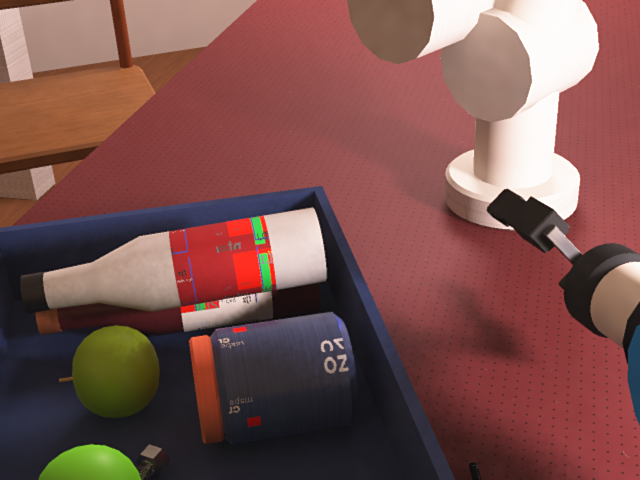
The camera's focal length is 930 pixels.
Along the viewing direction, how far away is the bottle at (x=190, y=266)?
A. 134.3 cm
B. 257.4 cm
C. 70.1 cm
D. 36.6 cm
Answer: C.
Along the viewing direction, how far away is the spot at (x=601, y=310)?
A. 59.2 cm
B. 120.9 cm
Answer: A.
Along the viewing direction, how far away is the spot at (x=622, y=277)?
A. 26.9 cm
B. 58.8 cm
C. 128.5 cm
Answer: B.
Along the viewing direction, how far away is the jar at (x=274, y=378)?
A. 38.8 cm
B. 100.7 cm
C. 62.5 cm
D. 162.4 cm
Answer: C.
Along the viewing direction, how far away is the spot at (x=50, y=291)?
A. 70.4 cm
B. 103.4 cm
Answer: A.
Along the viewing direction, how far away is the spot at (x=548, y=229)?
A. 62.0 cm
B. 173.9 cm
C. 103.8 cm
D. 291.1 cm
Answer: A.
